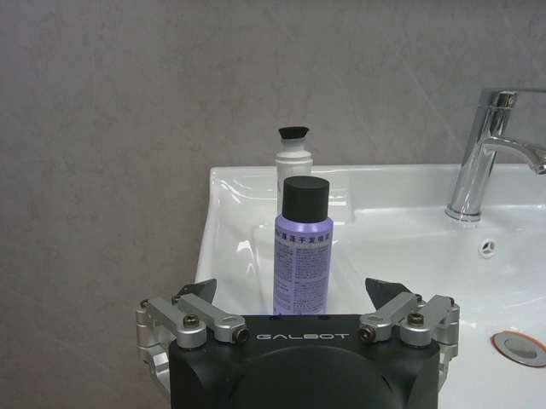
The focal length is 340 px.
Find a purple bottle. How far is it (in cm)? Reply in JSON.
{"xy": [304, 226], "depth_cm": 24.0}
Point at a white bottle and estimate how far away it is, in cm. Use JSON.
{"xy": [293, 161], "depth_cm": 34.6}
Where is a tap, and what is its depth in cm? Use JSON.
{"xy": [488, 140], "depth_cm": 46.8}
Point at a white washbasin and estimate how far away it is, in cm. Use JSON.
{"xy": [395, 234], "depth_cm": 47.6}
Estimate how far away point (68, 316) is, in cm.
58.1
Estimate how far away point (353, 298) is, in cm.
35.4
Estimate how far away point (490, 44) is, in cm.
51.6
